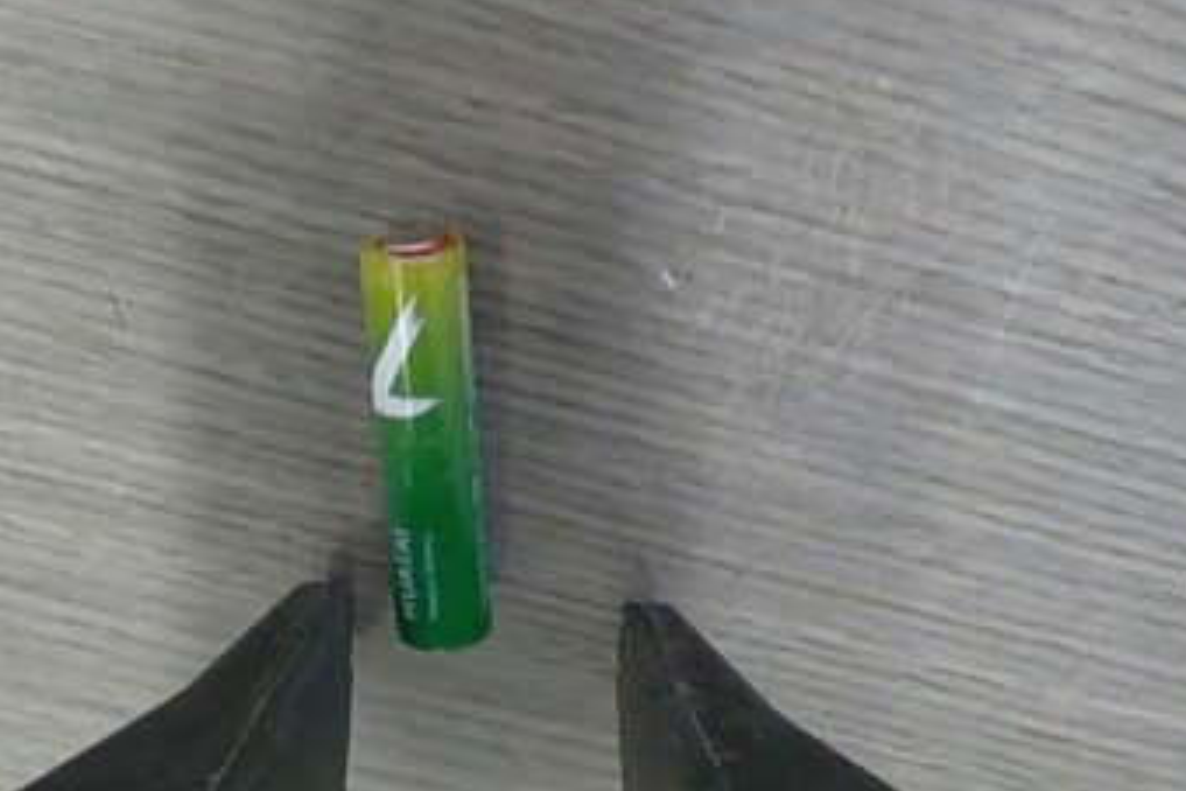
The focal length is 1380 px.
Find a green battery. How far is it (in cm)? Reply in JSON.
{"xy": [411, 267], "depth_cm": 12.7}
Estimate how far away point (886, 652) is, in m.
0.15
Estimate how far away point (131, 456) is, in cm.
14.4
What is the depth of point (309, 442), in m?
0.14
